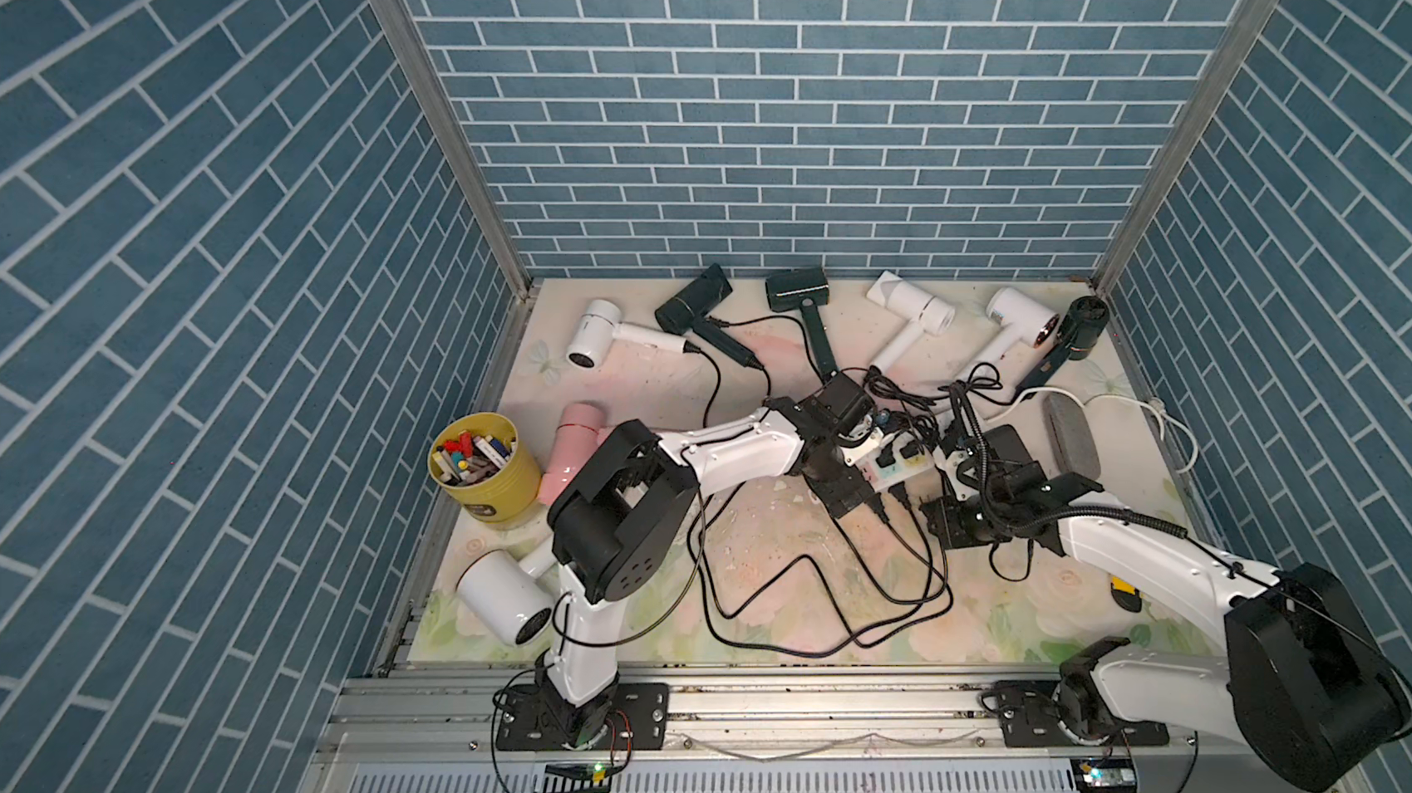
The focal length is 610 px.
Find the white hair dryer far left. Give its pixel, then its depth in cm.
(602, 324), 109.3 cm
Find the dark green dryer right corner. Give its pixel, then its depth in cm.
(1077, 334), 106.8 cm
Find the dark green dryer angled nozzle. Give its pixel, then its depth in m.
(686, 310), 1.115 m
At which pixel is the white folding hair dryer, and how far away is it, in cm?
(926, 313), 111.3 cm
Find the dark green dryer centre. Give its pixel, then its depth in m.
(806, 289), 1.141 m
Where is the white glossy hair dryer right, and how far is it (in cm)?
(1018, 316), 112.5 cm
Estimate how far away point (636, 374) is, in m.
1.094
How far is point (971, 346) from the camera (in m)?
1.133
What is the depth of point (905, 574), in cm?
87.1
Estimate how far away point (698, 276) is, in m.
1.184
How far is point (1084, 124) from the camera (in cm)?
100.9
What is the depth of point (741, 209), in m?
1.135
